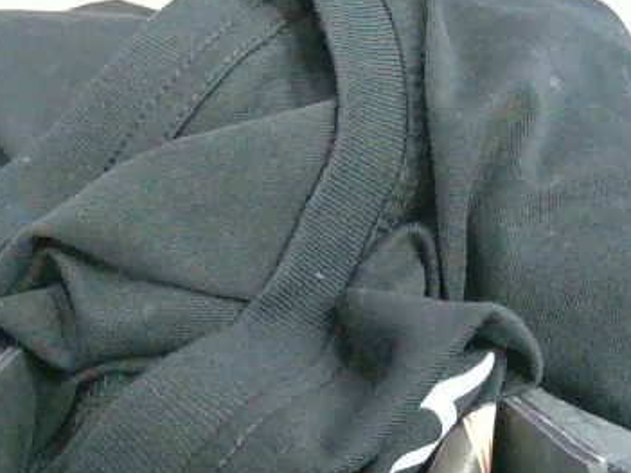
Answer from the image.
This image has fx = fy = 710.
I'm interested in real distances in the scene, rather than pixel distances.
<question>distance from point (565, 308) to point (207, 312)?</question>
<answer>6.5 centimeters or so.</answer>
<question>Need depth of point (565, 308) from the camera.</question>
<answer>Roughly 13.1 centimeters from the viewpoint.</answer>
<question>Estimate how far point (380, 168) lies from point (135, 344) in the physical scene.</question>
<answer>It's about 5.6 centimeters.</answer>
